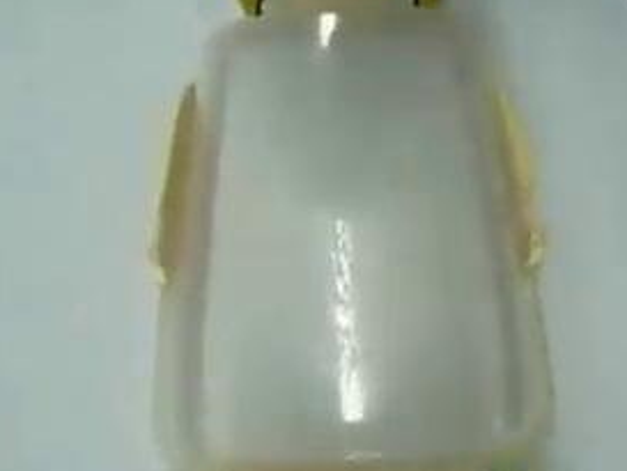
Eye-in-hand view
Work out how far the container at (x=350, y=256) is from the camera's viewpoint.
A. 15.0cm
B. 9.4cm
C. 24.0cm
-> A
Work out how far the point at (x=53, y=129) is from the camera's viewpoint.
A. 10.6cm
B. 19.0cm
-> B
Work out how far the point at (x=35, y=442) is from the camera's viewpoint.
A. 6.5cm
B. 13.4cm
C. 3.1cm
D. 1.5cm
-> B
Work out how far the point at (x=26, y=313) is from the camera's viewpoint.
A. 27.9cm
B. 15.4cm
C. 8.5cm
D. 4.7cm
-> B
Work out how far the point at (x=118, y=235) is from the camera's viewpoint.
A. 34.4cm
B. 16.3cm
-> B
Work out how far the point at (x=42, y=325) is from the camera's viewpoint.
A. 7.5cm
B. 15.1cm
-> B
